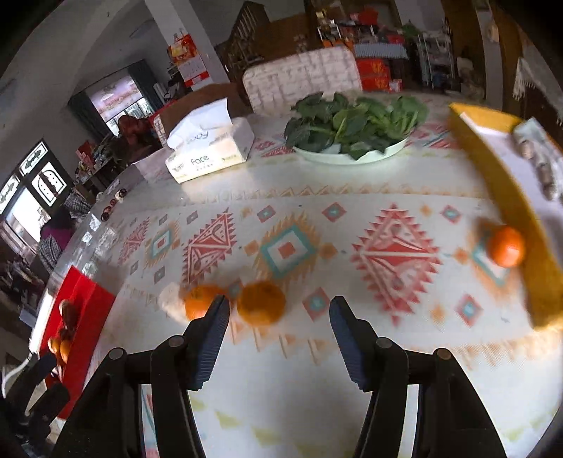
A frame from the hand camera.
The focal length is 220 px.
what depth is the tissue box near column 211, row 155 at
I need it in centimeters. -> 29.8 centimeters
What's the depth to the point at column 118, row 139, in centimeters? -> 248.4 centimeters
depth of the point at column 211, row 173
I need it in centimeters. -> 33.6 centimeters
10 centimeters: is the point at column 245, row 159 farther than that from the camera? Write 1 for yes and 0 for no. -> 1
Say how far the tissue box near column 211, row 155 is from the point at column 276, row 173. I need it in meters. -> 0.113 meters
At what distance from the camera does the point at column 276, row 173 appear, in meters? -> 0.266 meters
